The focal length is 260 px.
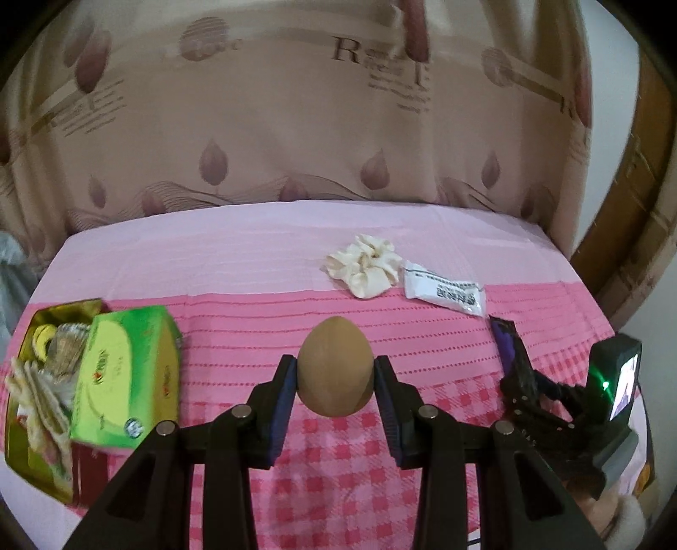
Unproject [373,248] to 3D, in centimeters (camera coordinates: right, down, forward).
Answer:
(5.1, -5.4, 32.7)

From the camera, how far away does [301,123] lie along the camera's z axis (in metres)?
0.343

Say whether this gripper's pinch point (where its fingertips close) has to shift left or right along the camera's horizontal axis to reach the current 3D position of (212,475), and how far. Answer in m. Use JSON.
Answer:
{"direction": "left", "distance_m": 0.029}

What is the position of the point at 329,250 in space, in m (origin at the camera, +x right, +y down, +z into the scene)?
(-0.006, -0.056, 0.357)

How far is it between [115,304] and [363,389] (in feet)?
1.153

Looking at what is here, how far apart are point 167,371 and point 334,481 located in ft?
0.551

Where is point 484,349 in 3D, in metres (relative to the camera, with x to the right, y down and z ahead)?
(0.176, 0.069, 0.263)

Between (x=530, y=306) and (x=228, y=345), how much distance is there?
419 millimetres

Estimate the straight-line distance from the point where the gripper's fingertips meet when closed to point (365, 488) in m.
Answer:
0.132

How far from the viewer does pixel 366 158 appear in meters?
0.393

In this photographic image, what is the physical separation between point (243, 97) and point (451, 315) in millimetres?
427

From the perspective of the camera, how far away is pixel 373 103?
32.0cm

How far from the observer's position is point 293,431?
196mm

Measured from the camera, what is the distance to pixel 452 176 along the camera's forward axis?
1.409 feet

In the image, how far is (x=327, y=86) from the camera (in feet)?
0.980

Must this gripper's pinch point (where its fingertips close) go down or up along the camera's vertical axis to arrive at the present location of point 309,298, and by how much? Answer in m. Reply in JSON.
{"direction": "up", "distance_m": 0.026}

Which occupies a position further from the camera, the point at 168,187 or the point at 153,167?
the point at 168,187

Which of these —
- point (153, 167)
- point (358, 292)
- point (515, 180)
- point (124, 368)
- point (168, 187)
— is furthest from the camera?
point (515, 180)

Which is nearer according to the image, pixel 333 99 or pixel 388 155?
pixel 333 99

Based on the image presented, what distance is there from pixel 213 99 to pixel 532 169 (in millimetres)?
645

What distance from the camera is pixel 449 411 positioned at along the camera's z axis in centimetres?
21.4

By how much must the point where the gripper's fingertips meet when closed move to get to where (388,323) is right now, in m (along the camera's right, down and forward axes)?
(0.061, 0.002, 0.151)

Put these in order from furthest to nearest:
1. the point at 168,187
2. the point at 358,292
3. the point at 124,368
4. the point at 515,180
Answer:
the point at 515,180 > the point at 168,187 > the point at 358,292 > the point at 124,368

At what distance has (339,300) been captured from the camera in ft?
0.983

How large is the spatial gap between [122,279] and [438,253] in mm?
489

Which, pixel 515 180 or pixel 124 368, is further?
pixel 515 180

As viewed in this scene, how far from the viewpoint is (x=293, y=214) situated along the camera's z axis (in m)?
0.411
